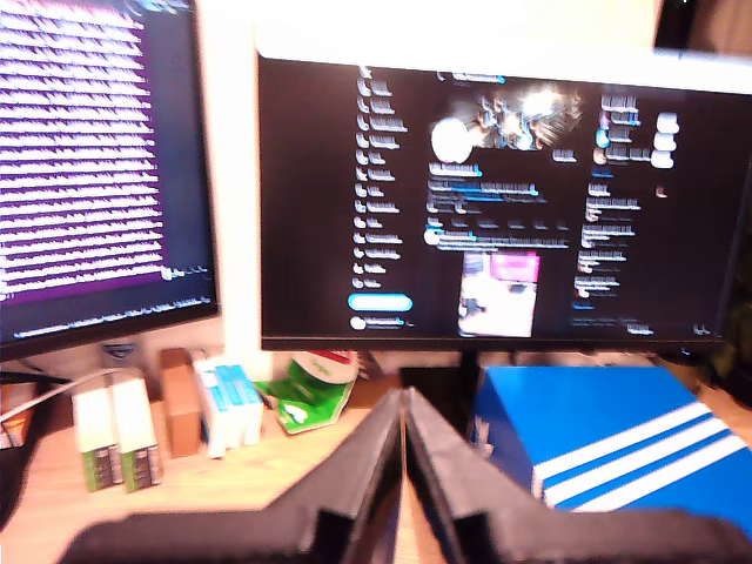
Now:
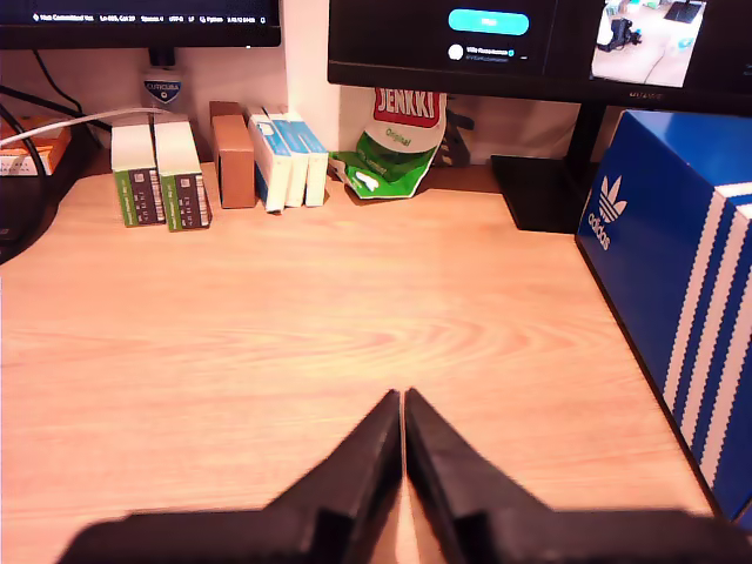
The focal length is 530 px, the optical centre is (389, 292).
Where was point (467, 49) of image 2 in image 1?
[367, 322]
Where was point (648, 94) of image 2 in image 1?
[506, 342]
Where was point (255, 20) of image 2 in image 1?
[197, 301]
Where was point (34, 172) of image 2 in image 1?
[8, 445]
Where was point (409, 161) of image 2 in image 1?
[331, 389]
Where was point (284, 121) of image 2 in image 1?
[223, 366]
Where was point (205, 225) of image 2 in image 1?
[156, 483]
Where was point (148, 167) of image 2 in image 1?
[110, 444]
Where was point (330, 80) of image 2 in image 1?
[264, 348]
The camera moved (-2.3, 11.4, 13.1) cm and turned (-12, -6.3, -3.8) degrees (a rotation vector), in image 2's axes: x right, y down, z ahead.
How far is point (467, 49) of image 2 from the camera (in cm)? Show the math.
Match in image 1: (367, 322)
Lens distortion: small
Without the rotation = (367, 322) rotated by (12, 6.3, 3.8) degrees = (427, 211)
Disparity in y = 211 - 49 = 162 px
Pixels from centre = 211 - 292 = -81 px
Depth = (focal length * move down - pixels from centre * move ahead) / disparity = (530 * 11.4 - (-81) * 13.1) / 162 = (6042 - (-1061.1)) / 162 = 7103.1 / 162 = 43.8 cm
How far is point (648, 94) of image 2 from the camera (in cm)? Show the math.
Match in image 1: (506, 342)
Lens distortion: small
Without the rotation = (506, 342) rotated by (12, 6.3, 3.8) degrees = (569, 240)
Disparity in y = 240 - 94 = 146 px
Pixels from centre = 240 - 292 = -52 px
Depth = (focal length * move down - pixels from centre * move ahead) / disparity = (530 * 11.4 - (-52) * 13.1) / 146 = (6042 - (-681.2)) / 146 = 6723.2 / 146 = 46.0 cm
